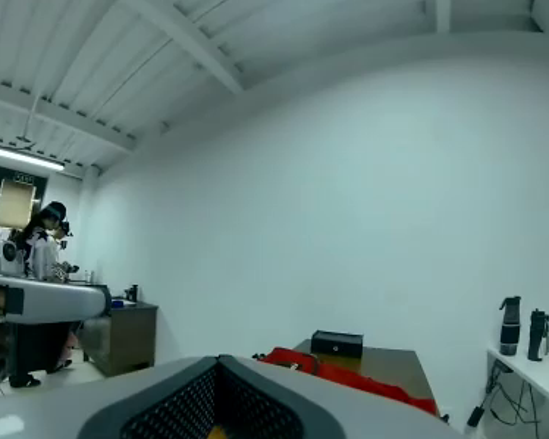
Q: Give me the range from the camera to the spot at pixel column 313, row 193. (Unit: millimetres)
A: Somewhere near 1417 millimetres.
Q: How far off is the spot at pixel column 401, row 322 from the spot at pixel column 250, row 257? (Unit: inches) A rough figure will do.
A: Roughly 39 inches in a straight line.
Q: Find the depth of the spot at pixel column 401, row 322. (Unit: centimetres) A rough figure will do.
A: Estimated at 104 centimetres.
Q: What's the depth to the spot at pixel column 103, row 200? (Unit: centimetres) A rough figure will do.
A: That's 280 centimetres.
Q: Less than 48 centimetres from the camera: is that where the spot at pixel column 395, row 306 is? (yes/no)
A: No.
